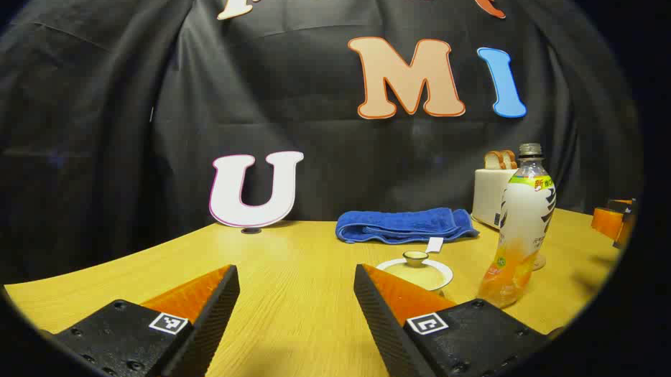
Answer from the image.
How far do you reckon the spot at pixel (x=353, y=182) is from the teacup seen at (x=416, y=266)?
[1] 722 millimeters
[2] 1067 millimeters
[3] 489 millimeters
3
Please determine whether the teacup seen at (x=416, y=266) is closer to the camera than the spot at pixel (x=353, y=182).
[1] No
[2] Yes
2
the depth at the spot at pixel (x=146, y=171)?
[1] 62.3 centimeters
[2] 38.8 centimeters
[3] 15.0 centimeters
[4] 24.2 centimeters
1
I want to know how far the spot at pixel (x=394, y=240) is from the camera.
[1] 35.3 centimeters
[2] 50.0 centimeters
2
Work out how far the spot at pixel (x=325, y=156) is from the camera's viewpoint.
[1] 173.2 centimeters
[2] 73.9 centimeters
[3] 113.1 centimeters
2
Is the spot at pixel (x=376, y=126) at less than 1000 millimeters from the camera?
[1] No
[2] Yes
2
